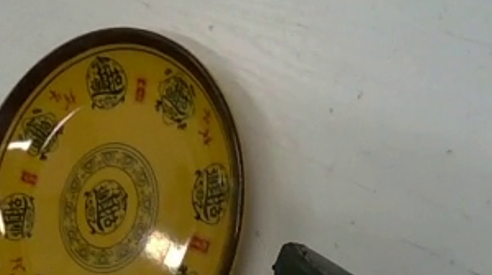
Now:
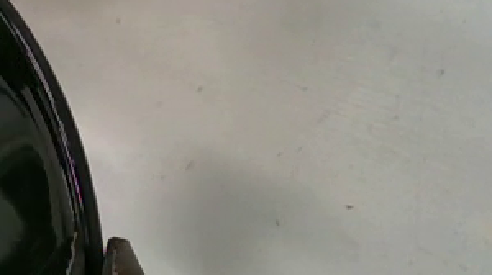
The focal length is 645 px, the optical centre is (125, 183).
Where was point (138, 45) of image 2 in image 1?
out of view
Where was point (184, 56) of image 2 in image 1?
out of view
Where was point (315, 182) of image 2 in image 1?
out of view
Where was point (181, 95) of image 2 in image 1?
out of view
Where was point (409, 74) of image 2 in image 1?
out of view
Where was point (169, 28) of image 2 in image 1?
out of view
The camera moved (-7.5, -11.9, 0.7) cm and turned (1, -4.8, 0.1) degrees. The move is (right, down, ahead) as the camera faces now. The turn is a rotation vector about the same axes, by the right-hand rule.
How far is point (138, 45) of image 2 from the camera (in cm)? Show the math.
In image 1: out of view, so can't triangulate
Depth ≈ 41.2 cm
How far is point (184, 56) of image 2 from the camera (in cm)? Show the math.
In image 1: out of view, so can't triangulate
Depth ≈ 38.2 cm
